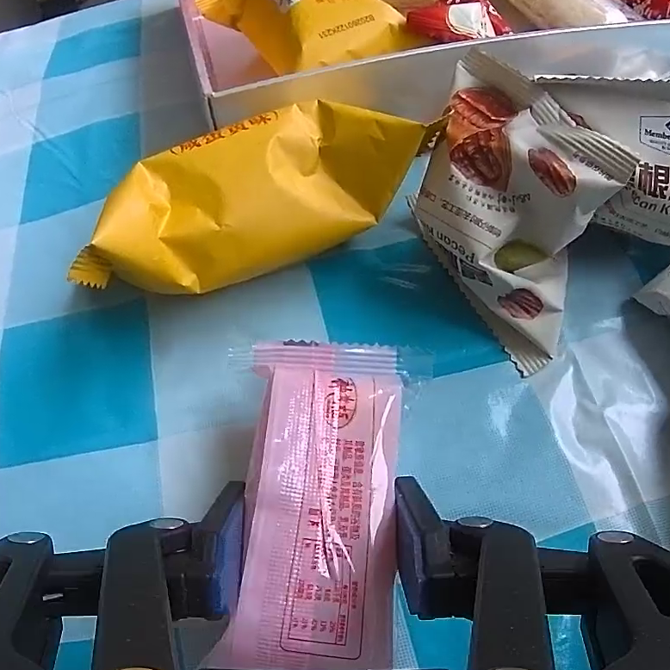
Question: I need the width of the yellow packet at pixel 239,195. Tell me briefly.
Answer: Maybe 45 mm.

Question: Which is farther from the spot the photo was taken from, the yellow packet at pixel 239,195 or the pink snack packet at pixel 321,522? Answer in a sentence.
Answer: The yellow packet, it's more distant.

